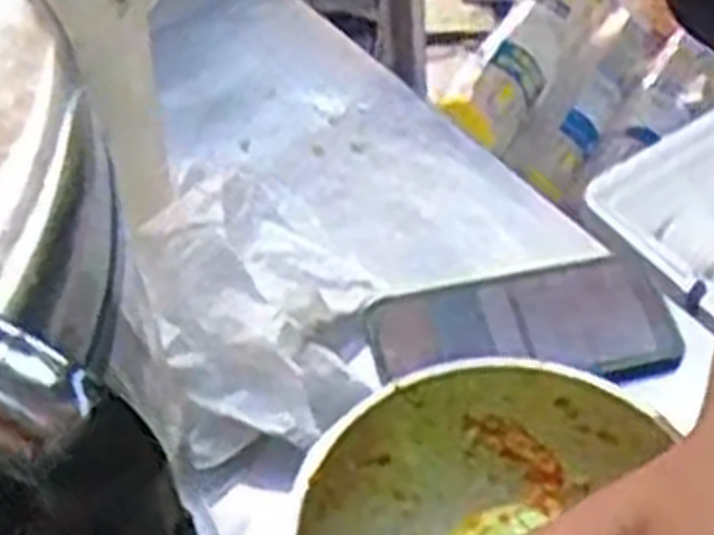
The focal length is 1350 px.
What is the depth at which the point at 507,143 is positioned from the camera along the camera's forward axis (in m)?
1.595

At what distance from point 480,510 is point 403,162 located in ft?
0.844

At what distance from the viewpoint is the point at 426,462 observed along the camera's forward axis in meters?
0.653

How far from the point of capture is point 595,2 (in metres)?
1.718

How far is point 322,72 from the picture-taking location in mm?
900

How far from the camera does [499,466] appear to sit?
0.671 metres

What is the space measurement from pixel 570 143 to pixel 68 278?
1367 mm

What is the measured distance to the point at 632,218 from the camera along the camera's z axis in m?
1.482

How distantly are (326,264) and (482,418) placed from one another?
0.131 m

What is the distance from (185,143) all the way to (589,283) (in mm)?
266

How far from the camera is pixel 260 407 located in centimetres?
69.2

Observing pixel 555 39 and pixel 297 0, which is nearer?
pixel 297 0

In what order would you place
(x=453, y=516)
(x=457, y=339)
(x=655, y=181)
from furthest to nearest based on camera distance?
(x=655, y=181)
(x=457, y=339)
(x=453, y=516)

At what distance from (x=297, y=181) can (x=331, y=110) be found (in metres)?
0.070

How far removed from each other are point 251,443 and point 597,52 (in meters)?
1.164

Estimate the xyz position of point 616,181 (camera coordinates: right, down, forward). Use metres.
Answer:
(0.282, -0.093, 1.470)

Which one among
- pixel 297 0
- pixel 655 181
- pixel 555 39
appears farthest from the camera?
pixel 555 39

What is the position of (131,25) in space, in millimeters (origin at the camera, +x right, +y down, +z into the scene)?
(-107, -115, 645)

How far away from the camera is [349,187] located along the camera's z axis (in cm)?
81.3

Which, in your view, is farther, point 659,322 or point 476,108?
point 476,108

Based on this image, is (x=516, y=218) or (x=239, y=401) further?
(x=516, y=218)

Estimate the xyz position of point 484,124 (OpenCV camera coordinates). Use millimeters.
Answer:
(147, -166, 1576)

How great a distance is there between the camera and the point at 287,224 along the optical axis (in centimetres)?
74.5
